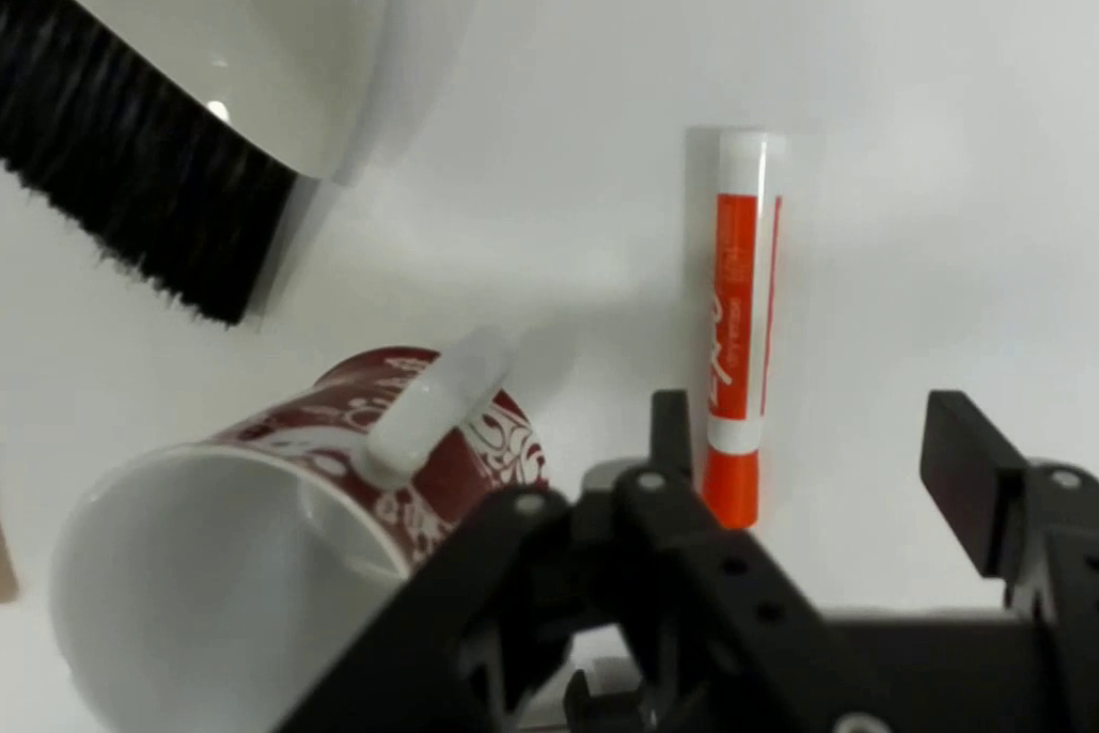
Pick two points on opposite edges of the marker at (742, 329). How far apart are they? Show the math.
Actual size ~ 1.7 cm
Edge pixels: (713, 328), (770, 331)
Size in the image = sqrt((770 - 713)**2 + (331 - 328)**2) = 57 px
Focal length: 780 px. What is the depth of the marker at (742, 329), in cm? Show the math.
Depth = focal length * actual size / size in the image = 780 * 1.7 / 57 = 23.3 cm
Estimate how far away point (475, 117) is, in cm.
22.7
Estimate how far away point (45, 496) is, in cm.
28.0
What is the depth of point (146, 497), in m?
0.173
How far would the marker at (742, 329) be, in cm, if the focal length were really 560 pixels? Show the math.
Depth = focal length * actual size / size in the image = 560 * 1.7 / 57 = 16.7 cm
